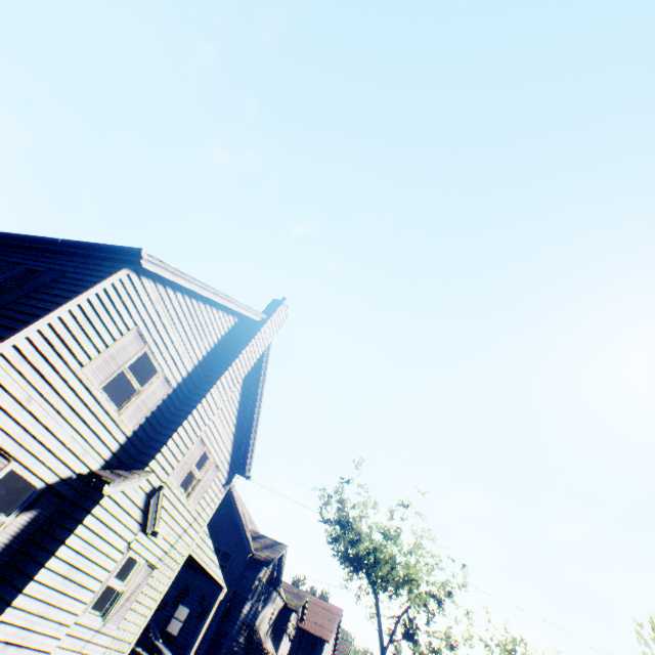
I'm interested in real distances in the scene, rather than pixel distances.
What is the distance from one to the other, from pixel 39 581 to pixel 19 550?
0.77 m

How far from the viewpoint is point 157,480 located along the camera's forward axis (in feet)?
30.5

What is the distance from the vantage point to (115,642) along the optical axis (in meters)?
9.64

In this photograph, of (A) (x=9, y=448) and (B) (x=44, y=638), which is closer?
(A) (x=9, y=448)

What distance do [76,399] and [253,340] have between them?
6.13 metres

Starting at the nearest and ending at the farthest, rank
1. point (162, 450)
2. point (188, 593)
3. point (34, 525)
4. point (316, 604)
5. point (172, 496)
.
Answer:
point (34, 525) → point (162, 450) → point (172, 496) → point (188, 593) → point (316, 604)

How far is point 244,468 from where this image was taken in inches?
571

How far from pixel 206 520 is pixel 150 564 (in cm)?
260

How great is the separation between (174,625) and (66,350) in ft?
118

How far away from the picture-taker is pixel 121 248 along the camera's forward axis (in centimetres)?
791

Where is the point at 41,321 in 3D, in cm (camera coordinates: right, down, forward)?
(-567, -11, 649)

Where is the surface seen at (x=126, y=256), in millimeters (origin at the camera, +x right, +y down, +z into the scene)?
(-4901, -1733, 7980)

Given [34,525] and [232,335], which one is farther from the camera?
[232,335]

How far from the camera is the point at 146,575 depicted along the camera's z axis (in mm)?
10336

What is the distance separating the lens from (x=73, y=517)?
24.6 ft

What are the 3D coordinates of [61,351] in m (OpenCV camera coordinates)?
(-5.64, 0.51, 6.95)

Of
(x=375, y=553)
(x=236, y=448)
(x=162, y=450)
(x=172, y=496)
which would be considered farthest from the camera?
(x=375, y=553)

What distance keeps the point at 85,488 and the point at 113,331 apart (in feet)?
12.8

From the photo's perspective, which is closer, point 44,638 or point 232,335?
point 44,638

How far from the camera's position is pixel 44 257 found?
8.98 m

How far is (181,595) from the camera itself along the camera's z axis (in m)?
23.3

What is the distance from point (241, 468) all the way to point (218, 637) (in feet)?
54.0

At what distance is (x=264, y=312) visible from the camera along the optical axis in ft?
46.0
